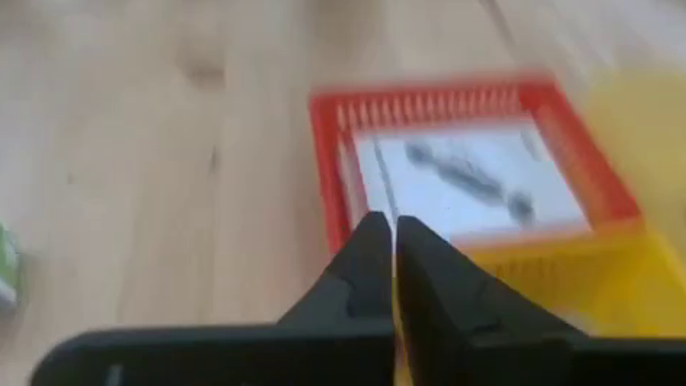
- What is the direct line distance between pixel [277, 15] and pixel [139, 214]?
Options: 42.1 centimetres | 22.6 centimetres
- 22.6 centimetres
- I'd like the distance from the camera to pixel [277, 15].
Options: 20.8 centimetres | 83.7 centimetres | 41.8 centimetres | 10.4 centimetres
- 41.8 centimetres
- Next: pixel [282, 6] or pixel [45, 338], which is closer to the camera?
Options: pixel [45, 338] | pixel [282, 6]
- pixel [45, 338]
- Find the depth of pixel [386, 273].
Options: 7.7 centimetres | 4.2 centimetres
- 7.7 centimetres
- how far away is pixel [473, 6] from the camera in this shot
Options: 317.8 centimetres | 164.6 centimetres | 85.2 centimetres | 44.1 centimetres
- 44.1 centimetres
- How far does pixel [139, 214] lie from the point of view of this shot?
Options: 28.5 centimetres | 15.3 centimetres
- 28.5 centimetres
